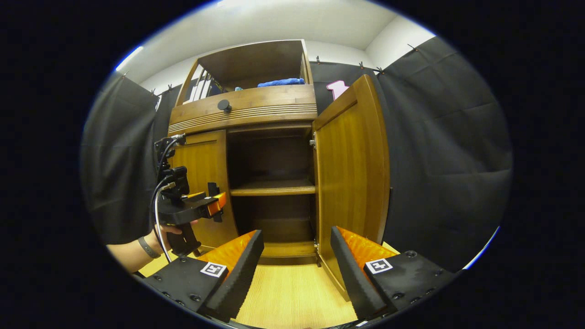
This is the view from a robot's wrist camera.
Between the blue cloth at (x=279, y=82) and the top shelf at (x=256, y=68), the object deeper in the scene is the top shelf.
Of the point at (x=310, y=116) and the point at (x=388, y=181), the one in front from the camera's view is the point at (x=388, y=181).
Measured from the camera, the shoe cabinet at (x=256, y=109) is 435 mm away.
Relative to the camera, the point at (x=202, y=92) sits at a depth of 534 mm.
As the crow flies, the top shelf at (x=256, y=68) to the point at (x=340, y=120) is 921 mm.
